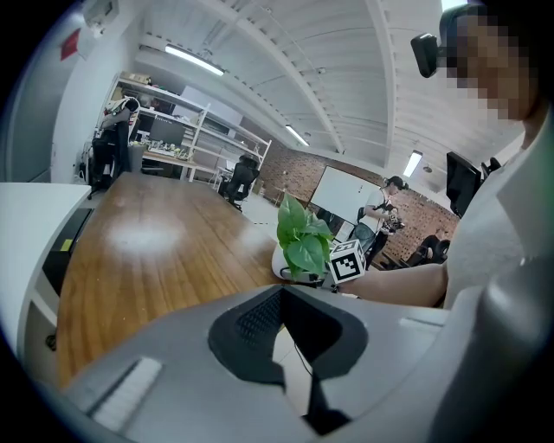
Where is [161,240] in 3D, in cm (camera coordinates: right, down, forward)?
(-30.0, 4.8, 26.0)

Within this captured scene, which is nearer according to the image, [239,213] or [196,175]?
[239,213]

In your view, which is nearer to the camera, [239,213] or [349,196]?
[239,213]

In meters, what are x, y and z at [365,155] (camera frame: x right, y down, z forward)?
(2.618, -2.071, 3.410)

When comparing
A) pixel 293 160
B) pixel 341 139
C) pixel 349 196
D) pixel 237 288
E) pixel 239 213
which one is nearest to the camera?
pixel 237 288

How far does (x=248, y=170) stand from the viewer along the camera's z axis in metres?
2.316

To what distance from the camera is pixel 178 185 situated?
66.3 centimetres

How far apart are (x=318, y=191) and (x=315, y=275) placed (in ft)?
8.905

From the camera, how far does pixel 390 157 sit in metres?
2.691

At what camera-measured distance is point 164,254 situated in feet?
0.768

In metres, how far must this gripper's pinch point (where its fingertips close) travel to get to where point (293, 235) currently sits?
0.162

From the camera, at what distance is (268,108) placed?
2.990 m

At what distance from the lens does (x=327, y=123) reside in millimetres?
2625

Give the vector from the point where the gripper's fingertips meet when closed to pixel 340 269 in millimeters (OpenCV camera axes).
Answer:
(120, 50, 151)

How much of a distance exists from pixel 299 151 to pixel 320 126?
4.984 ft

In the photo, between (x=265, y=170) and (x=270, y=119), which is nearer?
(x=270, y=119)

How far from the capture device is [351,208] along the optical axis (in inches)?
95.59

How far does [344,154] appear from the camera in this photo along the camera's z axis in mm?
3807

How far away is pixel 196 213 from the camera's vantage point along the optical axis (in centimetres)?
47.3

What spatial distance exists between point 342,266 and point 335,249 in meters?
0.049

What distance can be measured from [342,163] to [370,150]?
3.249 feet

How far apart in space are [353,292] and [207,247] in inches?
15.71

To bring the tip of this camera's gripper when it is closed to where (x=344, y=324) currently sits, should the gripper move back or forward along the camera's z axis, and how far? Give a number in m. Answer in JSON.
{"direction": "back", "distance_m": 0.053}

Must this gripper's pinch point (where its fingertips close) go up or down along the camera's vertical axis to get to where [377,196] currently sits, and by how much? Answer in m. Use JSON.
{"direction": "up", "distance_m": 0.394}

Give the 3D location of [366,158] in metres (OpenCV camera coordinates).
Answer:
(2.632, -1.954, 3.412)

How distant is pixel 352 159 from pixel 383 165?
38.05 inches

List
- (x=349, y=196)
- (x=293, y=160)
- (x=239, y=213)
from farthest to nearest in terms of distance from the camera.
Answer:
(x=293, y=160)
(x=349, y=196)
(x=239, y=213)
